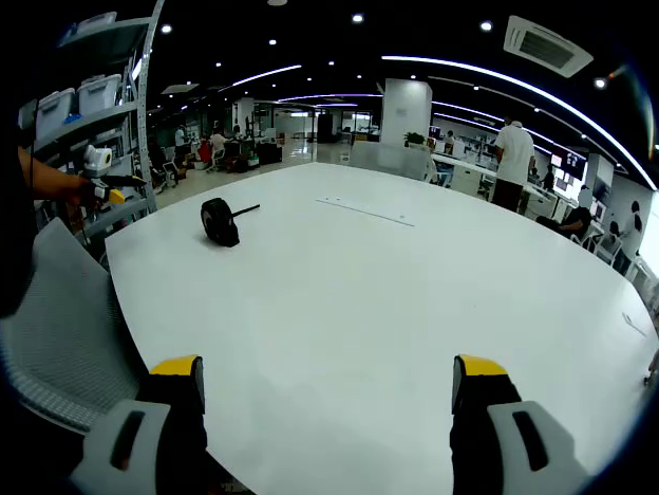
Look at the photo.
**Question:** Depth-wise, the spot at pixel [205, 362] or the spot at pixel [360, 233]: which comes first? Answer in a sentence.
**Answer:** That's the spot at pixel [205, 362].

**Question:** Need depth of the spot at pixel [357, 130] from the camera. Answer in mm. Answer in a sentence.
**Answer:** It's 5875 millimetres away.

**Question:** Please tell me the depth of the spot at pixel [435, 186] as seen from the camera. Answer in mm. Tell me briefly.
**Answer:** 990 millimetres.

